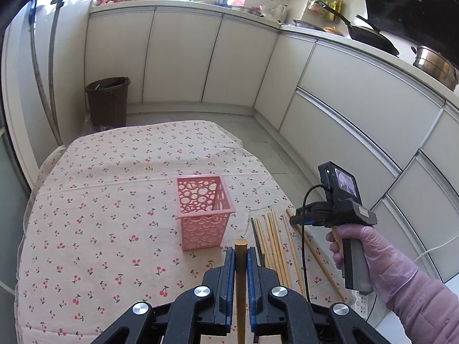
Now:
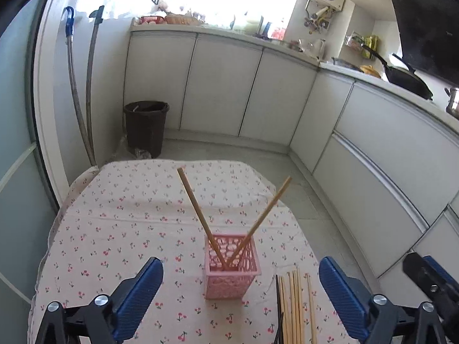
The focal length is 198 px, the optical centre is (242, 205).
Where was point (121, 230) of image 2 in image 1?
[92, 196]
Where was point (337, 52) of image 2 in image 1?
[299, 15]
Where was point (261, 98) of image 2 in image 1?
[222, 63]
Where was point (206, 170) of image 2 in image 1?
[171, 130]
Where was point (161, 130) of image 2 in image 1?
[124, 104]
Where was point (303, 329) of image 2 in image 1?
[288, 269]
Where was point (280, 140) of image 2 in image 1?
[243, 102]
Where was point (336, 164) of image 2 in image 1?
[302, 119]
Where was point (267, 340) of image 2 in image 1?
hidden
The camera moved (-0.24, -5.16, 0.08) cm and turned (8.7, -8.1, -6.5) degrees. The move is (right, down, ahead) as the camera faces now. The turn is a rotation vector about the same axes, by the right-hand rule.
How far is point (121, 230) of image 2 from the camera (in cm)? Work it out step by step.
In image 1: (92, 196)
Lens distortion: too large to triangulate
Depth ~ 36.2 cm
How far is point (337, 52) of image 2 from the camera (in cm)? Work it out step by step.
In image 1: (299, 15)
Lens distortion: too large to triangulate
Depth ~ 111.9 cm
